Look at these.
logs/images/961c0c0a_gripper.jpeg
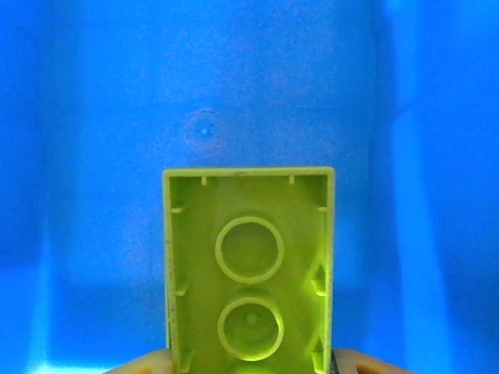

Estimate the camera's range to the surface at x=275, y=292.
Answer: 3.3 inches
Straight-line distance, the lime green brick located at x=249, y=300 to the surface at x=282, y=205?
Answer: 0.8 inches
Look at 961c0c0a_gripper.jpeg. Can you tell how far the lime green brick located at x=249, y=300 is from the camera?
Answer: 3.1 inches
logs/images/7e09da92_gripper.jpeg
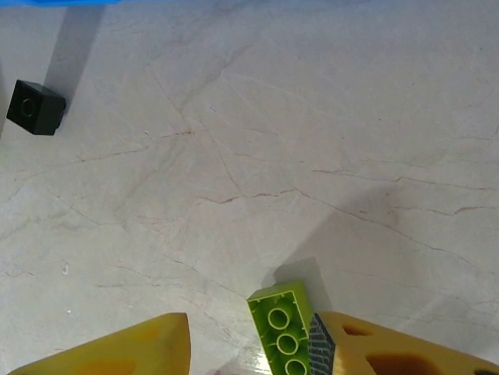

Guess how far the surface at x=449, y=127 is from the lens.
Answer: 8.5 inches
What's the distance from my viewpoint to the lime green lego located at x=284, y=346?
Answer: 9.4 inches
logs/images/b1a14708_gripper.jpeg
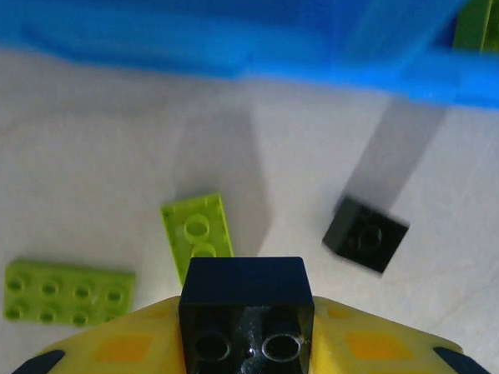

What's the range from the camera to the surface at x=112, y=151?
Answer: 6.5 inches
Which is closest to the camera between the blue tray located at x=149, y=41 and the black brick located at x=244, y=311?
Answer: The black brick
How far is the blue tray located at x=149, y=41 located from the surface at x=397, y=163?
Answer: 5.8 inches
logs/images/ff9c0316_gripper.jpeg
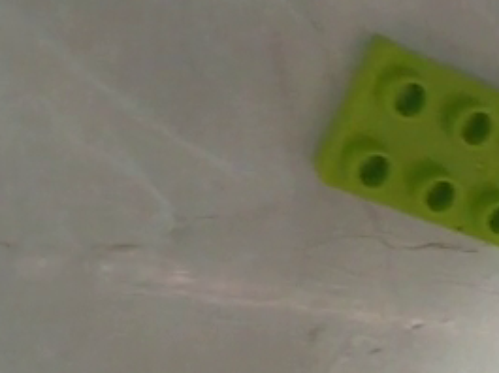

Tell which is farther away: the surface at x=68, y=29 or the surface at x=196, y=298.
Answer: The surface at x=196, y=298
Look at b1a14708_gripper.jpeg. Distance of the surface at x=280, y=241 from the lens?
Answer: 7.4 inches
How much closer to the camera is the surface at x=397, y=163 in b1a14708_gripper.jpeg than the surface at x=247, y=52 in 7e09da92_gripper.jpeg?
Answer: 2.4 inches
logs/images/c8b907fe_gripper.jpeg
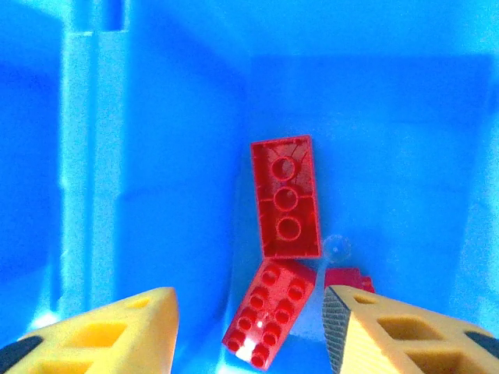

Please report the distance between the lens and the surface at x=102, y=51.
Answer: 3.5 inches
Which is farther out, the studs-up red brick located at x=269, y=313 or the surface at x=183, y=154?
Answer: The studs-up red brick located at x=269, y=313
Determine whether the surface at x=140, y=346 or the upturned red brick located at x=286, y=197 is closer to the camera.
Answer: The surface at x=140, y=346
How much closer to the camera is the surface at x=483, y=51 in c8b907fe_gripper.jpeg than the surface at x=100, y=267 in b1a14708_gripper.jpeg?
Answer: 1.2 inches
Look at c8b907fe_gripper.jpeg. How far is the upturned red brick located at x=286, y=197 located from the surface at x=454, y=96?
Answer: 3.9 inches
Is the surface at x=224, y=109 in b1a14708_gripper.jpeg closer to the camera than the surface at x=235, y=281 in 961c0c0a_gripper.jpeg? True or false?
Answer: False
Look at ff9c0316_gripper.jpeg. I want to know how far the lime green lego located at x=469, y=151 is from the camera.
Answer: 6.0 inches
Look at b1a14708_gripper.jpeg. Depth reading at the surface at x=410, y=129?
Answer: 7.3 inches
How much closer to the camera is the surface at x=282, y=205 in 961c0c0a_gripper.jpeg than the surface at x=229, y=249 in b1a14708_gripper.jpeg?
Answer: 3.6 inches
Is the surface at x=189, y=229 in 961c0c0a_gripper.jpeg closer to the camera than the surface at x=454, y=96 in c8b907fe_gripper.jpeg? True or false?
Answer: True
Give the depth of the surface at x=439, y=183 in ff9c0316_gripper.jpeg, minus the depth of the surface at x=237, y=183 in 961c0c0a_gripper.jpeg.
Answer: 2.8 inches
